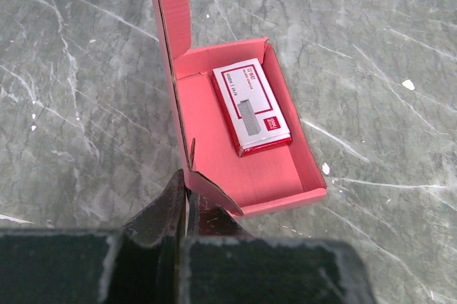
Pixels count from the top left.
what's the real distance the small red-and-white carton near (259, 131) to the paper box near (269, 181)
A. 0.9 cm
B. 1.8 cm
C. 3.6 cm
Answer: C. 3.6 cm
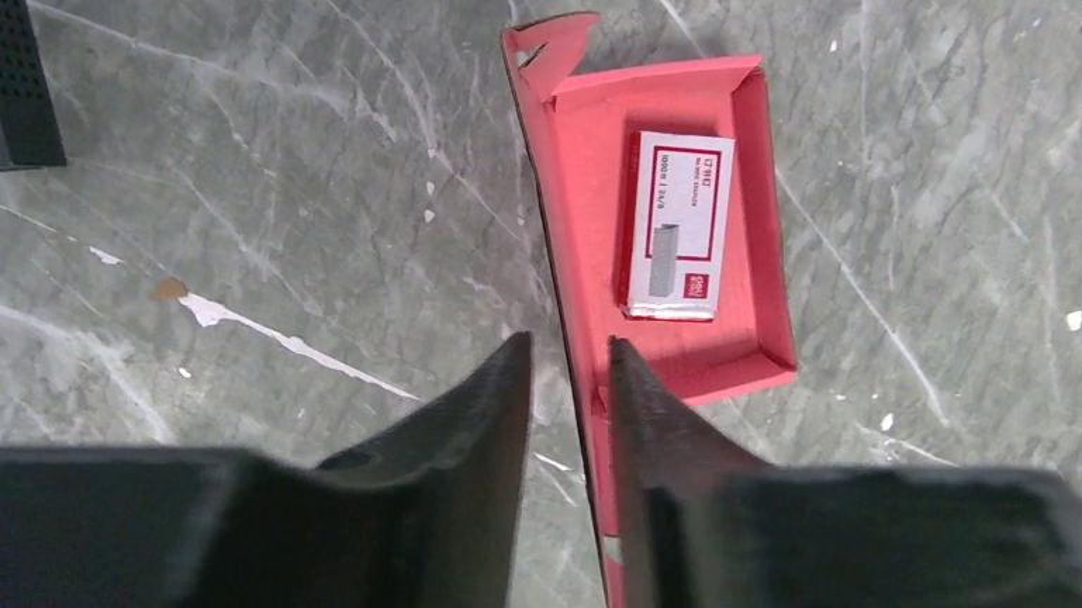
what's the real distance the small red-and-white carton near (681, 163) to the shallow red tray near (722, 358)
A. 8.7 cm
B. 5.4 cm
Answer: A. 8.7 cm
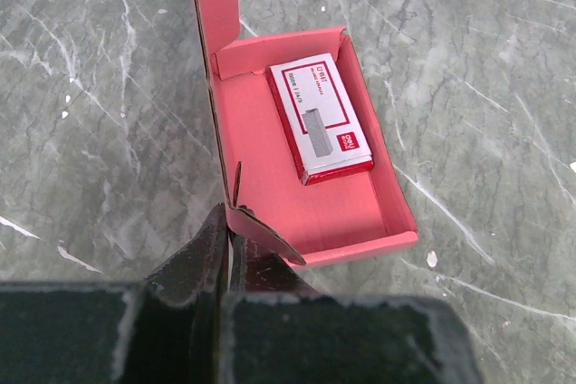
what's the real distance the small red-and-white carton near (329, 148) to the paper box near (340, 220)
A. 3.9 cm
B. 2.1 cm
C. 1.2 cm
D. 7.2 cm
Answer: A. 3.9 cm
